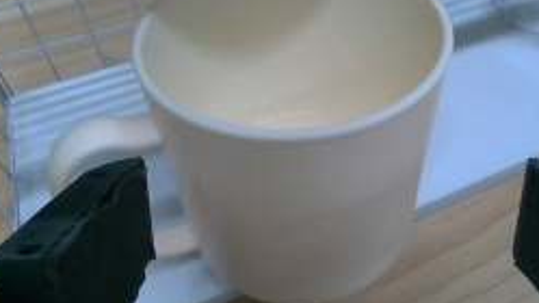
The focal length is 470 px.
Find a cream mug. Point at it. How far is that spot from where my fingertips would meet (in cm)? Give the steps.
Where the fingertips would meet: at (328, 187), depth ~ 11.4 cm
Cream mug: at (293, 50), depth ~ 16.9 cm
Ahead = object depth - fingertip depth = 16.9 - 11.4 = 5.5 cm
Right of the fingertips ~ -0.8 cm
Down from the fingertips ~ -4.5 cm
Distance = sqrt(ahead**2 + right**2 + down**2) = sqrt(5.5**2 + (-0.8)**2 + (-4.5)**2) = 7.2 cm
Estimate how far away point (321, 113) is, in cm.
18.1
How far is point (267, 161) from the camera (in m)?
0.103
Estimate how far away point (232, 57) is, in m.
0.164
